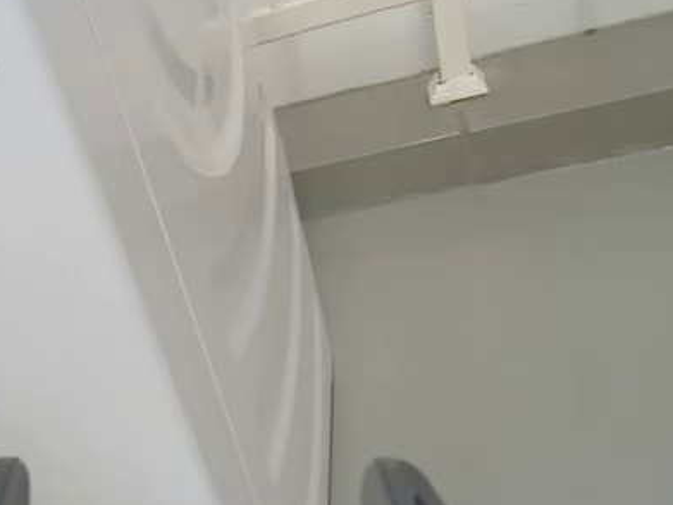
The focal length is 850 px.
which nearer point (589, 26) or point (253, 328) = Point (253, 328)
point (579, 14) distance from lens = 1134 mm
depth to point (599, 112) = 1013 mm
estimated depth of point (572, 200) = 983 mm
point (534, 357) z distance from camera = 779 mm
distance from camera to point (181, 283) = 372 mm
